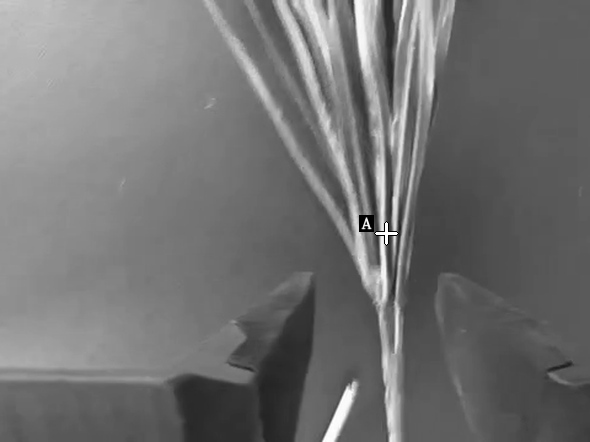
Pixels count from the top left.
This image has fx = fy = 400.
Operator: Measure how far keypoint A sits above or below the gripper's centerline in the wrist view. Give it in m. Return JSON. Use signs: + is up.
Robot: {"up_m": 0.010}
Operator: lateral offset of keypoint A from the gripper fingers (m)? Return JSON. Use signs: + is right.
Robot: {"right_m": 0.003}
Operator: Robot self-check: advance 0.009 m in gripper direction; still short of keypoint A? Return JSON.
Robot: {"estimate": true}
